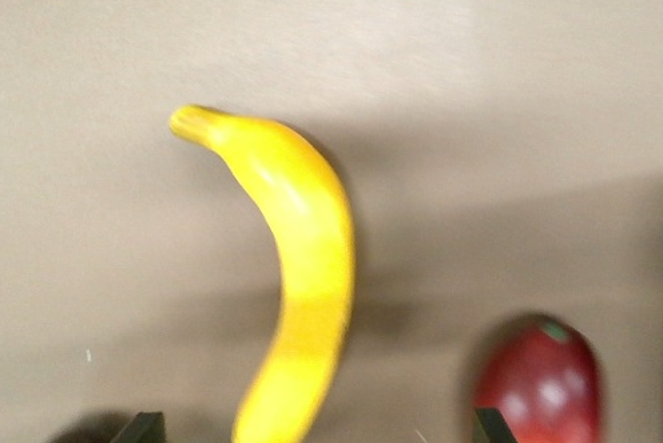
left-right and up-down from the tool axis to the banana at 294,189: 16 mm to the left, then 72 mm up.
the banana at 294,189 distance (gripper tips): 104 mm.
